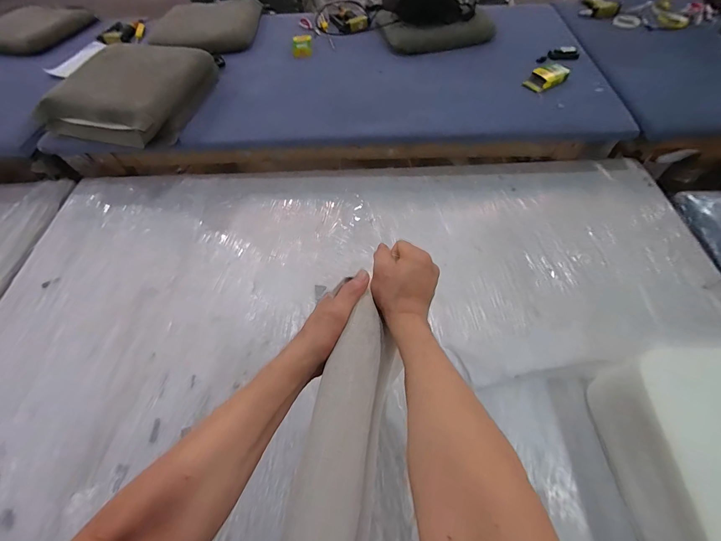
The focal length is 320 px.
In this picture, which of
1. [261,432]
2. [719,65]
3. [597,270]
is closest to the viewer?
[261,432]

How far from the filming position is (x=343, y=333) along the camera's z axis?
1.244 feet

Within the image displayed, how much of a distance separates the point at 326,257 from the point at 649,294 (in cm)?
86.2

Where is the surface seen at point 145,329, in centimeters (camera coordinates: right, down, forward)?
(-57.5, 15.8, 86.4)

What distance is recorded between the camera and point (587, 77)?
1.158m

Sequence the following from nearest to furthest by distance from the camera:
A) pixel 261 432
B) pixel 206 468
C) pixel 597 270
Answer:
pixel 206 468 → pixel 261 432 → pixel 597 270

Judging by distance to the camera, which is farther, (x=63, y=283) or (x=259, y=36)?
(x=259, y=36)

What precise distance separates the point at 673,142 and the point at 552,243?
537 millimetres

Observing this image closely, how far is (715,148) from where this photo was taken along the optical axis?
1.098m

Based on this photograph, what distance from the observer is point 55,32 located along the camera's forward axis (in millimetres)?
1506

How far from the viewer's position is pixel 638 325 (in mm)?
744

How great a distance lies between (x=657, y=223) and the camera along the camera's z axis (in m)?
0.988

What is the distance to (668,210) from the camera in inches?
39.46

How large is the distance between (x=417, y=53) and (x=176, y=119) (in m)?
0.919

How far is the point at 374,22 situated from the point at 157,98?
96.9cm

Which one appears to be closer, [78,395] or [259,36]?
[78,395]

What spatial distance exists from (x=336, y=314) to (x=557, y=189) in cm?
101.6

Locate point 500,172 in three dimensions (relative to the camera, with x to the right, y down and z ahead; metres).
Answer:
(0.489, -0.342, 1.125)

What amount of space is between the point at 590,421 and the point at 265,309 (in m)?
0.809

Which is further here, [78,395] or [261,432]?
[78,395]

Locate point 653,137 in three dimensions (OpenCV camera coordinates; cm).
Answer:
(91.7, -41.7, 101.2)

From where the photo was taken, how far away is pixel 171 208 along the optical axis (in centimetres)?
110.3

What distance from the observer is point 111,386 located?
30.92 inches
